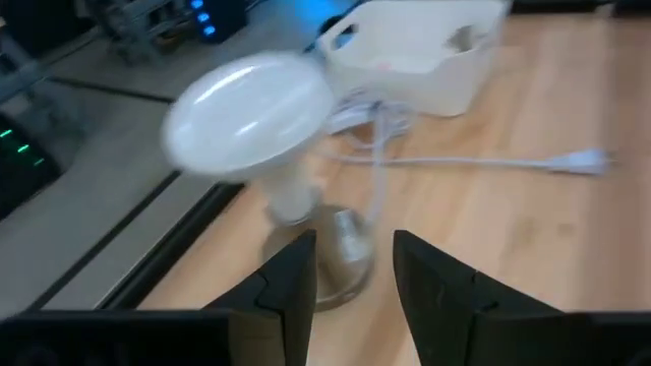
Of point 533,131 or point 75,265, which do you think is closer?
point 533,131

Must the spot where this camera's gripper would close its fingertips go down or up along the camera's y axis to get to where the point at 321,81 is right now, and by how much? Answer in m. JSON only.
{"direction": "up", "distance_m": 0.073}

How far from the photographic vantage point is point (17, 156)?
2.05m

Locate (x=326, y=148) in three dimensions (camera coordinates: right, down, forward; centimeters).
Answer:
(-0.2, -4.5, 39.1)

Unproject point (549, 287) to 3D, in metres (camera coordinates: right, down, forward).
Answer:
(0.157, 0.071, 0.231)

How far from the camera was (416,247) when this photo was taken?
0.297ft

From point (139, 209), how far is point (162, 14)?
234.9cm

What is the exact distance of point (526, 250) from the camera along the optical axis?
0.25 metres

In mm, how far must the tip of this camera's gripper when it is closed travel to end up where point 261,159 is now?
63

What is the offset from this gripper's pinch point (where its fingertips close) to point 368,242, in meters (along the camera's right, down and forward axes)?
(0.024, 0.027, 0.163)

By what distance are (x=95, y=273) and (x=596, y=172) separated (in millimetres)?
1888

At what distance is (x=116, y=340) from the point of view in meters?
0.04

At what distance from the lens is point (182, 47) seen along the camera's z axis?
130.75 inches

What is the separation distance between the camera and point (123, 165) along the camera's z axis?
7.022 feet

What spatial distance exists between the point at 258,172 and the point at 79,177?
2.57 meters

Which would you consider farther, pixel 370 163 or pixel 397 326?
pixel 370 163

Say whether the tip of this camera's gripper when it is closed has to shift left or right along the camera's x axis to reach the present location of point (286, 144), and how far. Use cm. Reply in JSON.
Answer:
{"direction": "left", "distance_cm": 2.9}

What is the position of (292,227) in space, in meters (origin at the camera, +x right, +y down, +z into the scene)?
(-0.024, 0.028, 0.227)

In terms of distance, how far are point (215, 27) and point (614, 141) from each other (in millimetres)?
3444

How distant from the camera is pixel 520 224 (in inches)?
10.59

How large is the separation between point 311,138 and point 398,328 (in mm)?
159

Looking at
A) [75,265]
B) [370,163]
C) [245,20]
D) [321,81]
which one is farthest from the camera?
[245,20]

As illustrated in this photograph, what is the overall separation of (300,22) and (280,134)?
3.18 meters

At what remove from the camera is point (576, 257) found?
9.49 inches

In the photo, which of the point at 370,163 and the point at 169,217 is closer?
the point at 370,163

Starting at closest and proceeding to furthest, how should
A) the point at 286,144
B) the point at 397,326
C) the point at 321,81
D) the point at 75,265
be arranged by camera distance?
the point at 286,144 < the point at 321,81 < the point at 397,326 < the point at 75,265

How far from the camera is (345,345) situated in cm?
23.6
